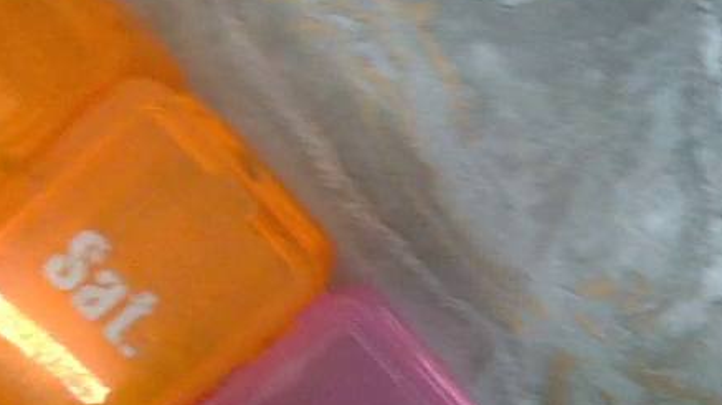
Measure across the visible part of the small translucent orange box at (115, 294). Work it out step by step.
True size: about 2.8 cm
Edges: (14, 180), (204, 394)
Apparent size = sqrt((204 - 14)^2 + (394 - 180)^2) = 286 px
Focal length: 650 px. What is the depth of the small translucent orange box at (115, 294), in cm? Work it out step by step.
Distance = focal length * true size / apparent size = 650 * 2.8 / 286 = 6.4 cm
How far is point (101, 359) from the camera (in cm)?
6.5
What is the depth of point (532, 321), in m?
0.092
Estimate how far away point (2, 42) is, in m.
0.063
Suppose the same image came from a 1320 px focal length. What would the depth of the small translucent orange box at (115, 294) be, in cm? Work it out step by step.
Distance = focal length * true size / apparent size = 1320 * 2.8 / 286 = 12.9 cm
